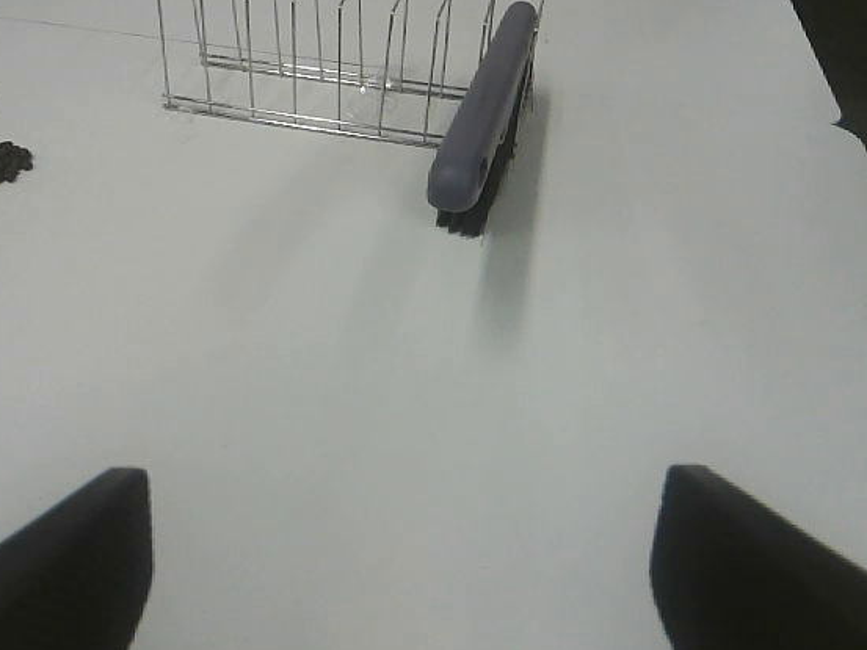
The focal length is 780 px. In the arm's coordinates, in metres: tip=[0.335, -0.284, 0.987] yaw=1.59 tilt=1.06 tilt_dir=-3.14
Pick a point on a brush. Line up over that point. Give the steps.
Brush: pixel (482, 118)
Going straight down, the gripper lands: below the image
Gap right in the image: about 0.058 m
Gap up in the image: about 0.334 m
Image right, in the arm's axes = (cos(yaw), sin(yaw)) = (cos(1.59), sin(1.59)) = (-0.019, 1.000)
Image up, in the arm's axes = (-sin(yaw), cos(yaw)) = (-1.000, -0.019)
Move = gap right * image right + gap up * image up = 0.058 * (-0.019, 1.000) + 0.334 * (-1.000, -0.019) = (-0.335, 0.052) m
New position = tip + move = (0.335, -0.284) + (-0.335, 0.052) = (0.000, -0.232) m
Length of the move = sqrt((-0.335)^2 + 0.052^2) = 0.339 m
Lined up before moving (within 0.02 m)? 0.339 >= 0.02, so no
